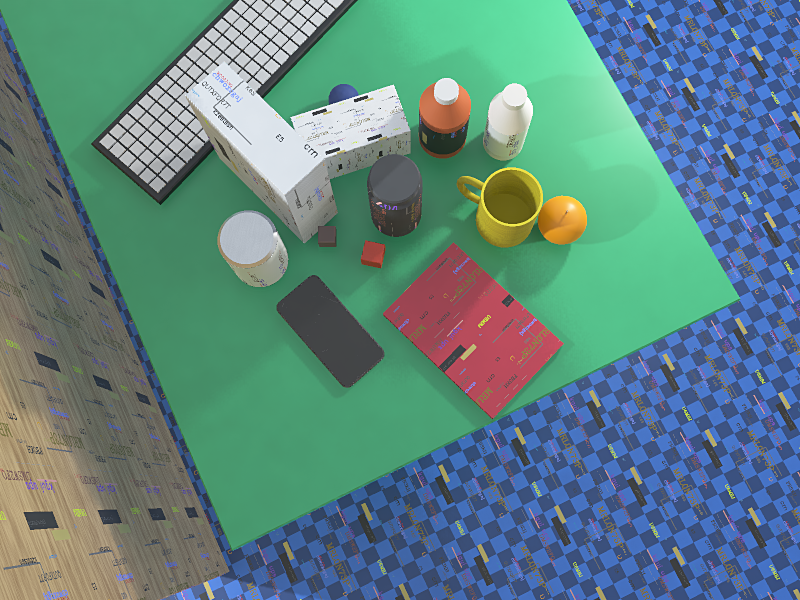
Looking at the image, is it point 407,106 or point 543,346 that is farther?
point 407,106

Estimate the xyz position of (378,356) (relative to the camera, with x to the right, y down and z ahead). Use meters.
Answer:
(-0.028, 0.074, 1.189)

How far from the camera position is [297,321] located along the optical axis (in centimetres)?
120.0

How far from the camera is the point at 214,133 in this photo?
1.109 m

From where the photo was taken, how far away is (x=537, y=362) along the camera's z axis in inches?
46.56

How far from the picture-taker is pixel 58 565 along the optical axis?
99.0cm

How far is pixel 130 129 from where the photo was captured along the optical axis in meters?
1.252

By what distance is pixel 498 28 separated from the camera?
51.04 inches

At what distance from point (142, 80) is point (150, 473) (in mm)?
652

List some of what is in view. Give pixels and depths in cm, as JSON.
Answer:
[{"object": "bottle", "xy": [444, 118], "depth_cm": 114.5}, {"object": "mug", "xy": [505, 204], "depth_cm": 123.6}]

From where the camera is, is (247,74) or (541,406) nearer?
(247,74)

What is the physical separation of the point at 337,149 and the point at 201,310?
0.279 meters

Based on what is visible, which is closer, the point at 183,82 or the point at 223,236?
the point at 223,236

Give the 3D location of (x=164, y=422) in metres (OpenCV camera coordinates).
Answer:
(-0.468, 0.243, 1.814)

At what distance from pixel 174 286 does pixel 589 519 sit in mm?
978

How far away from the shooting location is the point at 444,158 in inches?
49.42

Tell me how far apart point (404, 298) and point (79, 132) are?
51.1 centimetres

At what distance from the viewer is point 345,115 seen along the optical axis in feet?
3.891
